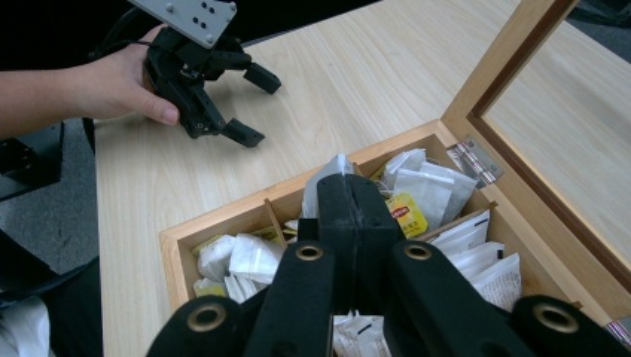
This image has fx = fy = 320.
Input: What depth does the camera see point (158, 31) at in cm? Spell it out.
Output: Thirty-two centimetres.
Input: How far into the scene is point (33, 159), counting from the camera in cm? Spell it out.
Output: One hundred twenty-six centimetres.
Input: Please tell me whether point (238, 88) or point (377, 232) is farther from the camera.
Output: Point (238, 88).
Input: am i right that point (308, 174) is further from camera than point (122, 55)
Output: No.
